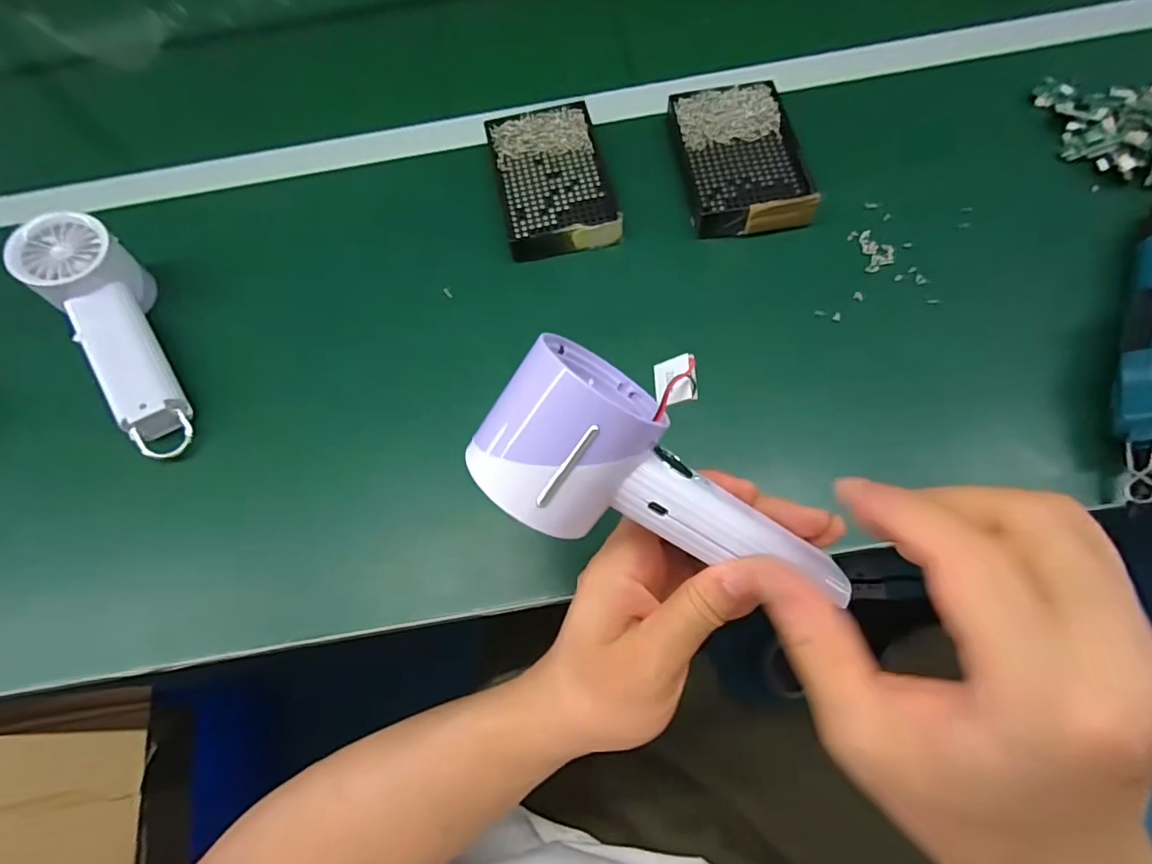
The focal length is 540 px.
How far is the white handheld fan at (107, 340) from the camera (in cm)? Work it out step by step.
Edges: (34, 217), (193, 440)
Actual size ≈ 19.7 cm
Size in pixels = √((193 - 34)² + (440 - 217)²) = 274 px
Distance = focal length × actual size / size in pixels = 540 × 19.7 / 274 = 38.8 cm
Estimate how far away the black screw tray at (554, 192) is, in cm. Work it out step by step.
Edges: (541, 108), (572, 253)
Actual size ≈ 11.9 cm
Size in pixels = √((572 - 541)² + (253 - 108)²) = 148 px
Distance = focal length × actual size / size in pixels = 540 × 11.9 / 148 = 43.4 cm
